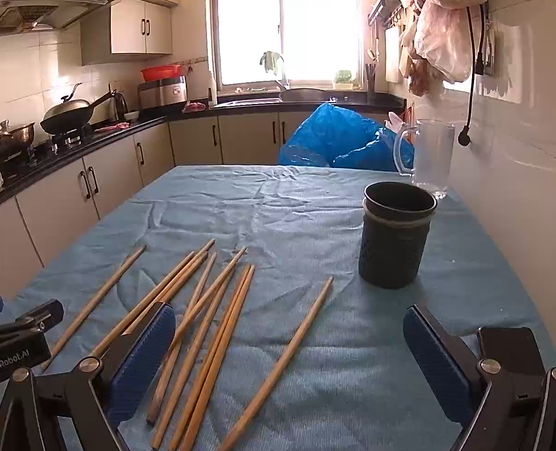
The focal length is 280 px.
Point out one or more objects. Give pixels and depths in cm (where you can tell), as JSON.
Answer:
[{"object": "clear glass mug", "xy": [428, 159]}, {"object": "blue plastic bag", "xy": [340, 141], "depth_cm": 82.1}, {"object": "black phone-like slab", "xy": [509, 348], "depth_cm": 18.2}]

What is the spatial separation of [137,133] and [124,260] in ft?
3.877

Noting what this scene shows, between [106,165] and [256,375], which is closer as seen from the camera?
[256,375]

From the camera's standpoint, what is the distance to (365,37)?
1587 mm

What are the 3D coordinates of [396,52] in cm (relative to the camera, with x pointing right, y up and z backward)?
(62.3, 92.4, -120.7)

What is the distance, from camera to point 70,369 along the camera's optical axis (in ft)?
0.662

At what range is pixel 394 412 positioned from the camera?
167mm

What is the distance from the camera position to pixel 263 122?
147.8 cm

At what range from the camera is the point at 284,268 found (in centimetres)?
34.0

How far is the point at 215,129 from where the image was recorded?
1.535 meters

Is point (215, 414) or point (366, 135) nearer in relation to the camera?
point (215, 414)

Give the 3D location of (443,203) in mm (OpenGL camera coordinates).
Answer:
(308, 41, -463)

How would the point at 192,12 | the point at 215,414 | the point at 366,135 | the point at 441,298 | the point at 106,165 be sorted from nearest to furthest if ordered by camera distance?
the point at 215,414
the point at 441,298
the point at 366,135
the point at 106,165
the point at 192,12

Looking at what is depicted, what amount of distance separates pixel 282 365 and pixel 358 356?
66mm

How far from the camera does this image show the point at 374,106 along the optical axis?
4.300ft

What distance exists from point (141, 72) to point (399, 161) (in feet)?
6.157

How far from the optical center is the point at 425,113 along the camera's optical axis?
3.103ft

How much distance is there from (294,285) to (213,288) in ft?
0.296
